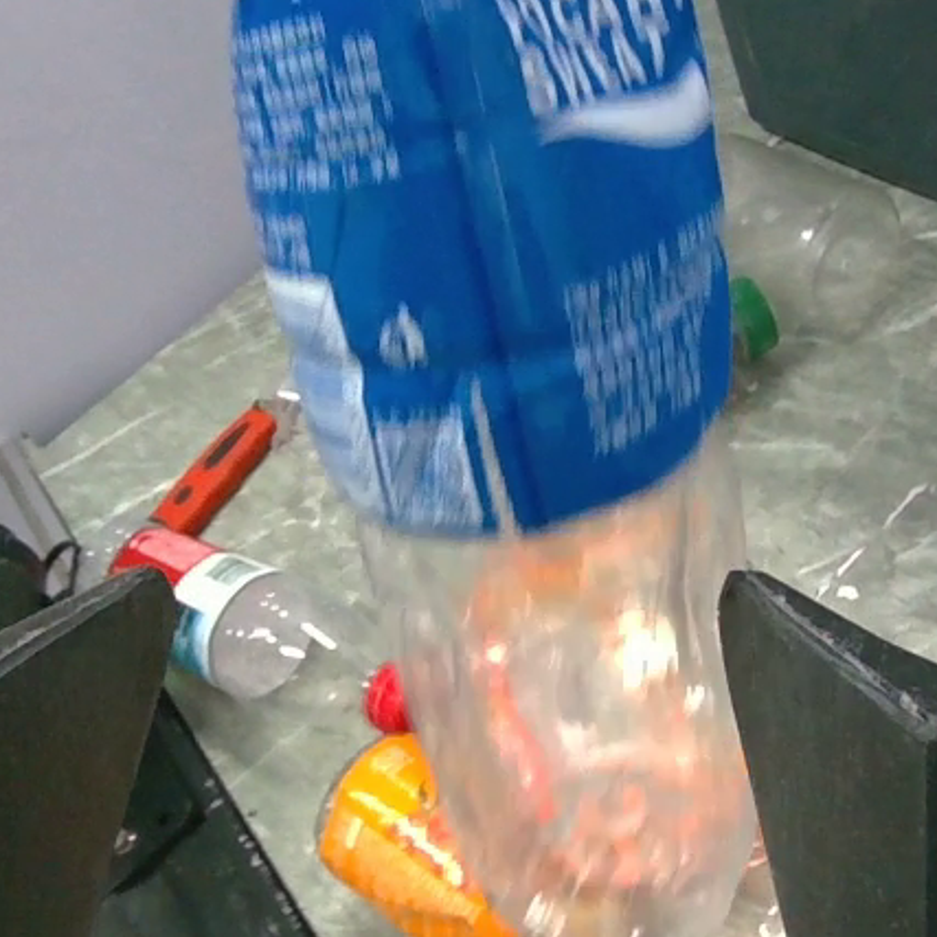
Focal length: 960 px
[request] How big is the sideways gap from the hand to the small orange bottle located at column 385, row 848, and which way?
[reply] left 29 millimetres
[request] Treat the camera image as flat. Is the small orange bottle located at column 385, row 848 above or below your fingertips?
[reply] below
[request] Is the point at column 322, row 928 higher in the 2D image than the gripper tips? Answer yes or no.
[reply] no
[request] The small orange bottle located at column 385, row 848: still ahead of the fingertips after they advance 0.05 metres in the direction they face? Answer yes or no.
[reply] no
